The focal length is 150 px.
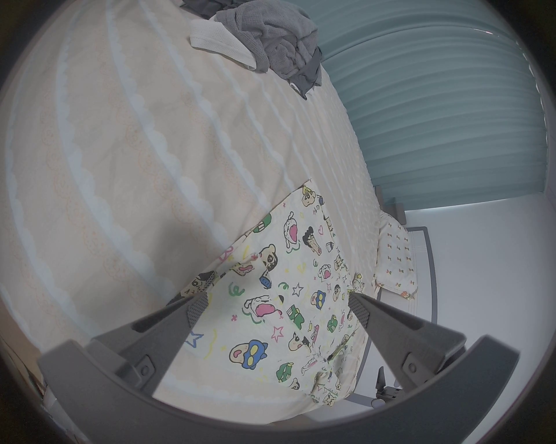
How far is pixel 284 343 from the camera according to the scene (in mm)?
186

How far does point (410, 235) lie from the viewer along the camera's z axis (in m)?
1.123

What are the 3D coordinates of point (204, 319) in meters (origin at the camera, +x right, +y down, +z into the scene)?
(-0.061, 0.082, 0.106)

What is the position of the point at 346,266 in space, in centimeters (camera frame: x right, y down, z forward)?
(21.1, 13.5, 42.4)

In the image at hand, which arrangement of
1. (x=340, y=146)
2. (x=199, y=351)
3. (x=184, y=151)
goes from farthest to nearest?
(x=340, y=146)
(x=184, y=151)
(x=199, y=351)

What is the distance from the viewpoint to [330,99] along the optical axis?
1.960ft

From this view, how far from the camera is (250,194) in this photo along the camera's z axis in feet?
0.629

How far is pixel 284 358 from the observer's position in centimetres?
18.5

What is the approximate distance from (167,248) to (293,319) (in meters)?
0.210

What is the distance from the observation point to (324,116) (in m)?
0.458

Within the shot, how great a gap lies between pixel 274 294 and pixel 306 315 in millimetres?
120

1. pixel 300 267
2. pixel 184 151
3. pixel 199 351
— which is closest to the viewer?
pixel 199 351

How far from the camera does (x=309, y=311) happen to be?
0.256 meters

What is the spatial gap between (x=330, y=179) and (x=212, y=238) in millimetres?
359

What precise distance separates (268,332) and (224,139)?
254 millimetres

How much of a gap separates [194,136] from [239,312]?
0.196 m

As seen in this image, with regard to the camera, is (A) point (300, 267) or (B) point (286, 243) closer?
(B) point (286, 243)

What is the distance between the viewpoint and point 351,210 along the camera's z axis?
19.81 inches

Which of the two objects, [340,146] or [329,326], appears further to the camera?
[340,146]

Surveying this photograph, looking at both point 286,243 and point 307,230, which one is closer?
point 286,243

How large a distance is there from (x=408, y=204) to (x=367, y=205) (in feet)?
3.687

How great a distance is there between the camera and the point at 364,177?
0.834 metres

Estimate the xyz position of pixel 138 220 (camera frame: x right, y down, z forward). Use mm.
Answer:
(-117, -1, 99)
